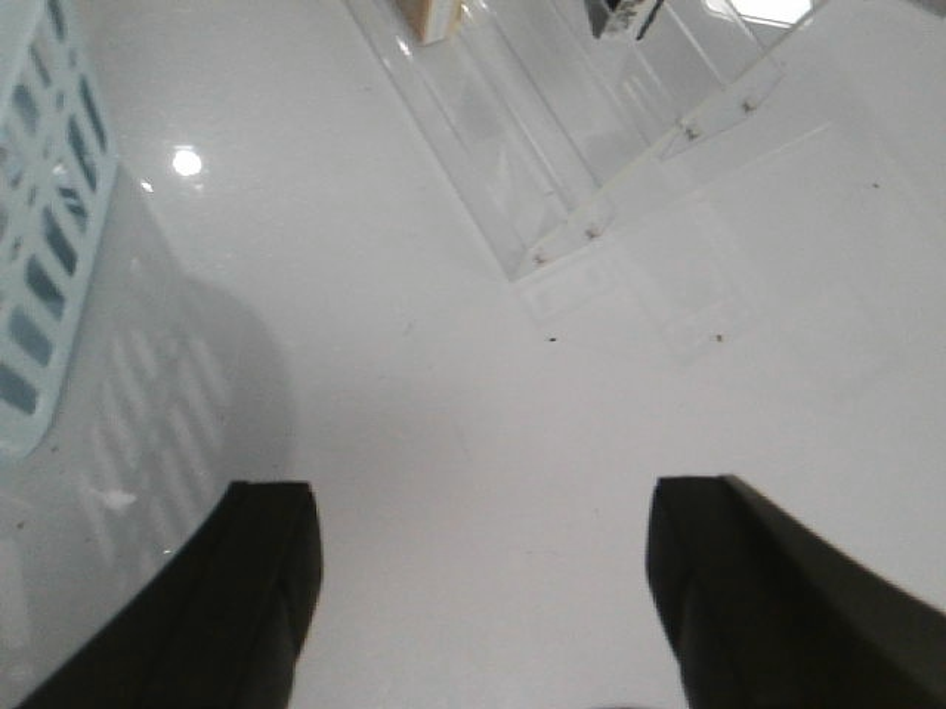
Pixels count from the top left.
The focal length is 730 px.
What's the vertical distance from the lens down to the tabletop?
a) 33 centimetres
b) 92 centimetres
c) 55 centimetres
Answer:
a
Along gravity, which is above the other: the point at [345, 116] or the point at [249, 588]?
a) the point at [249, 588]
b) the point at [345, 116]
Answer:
a
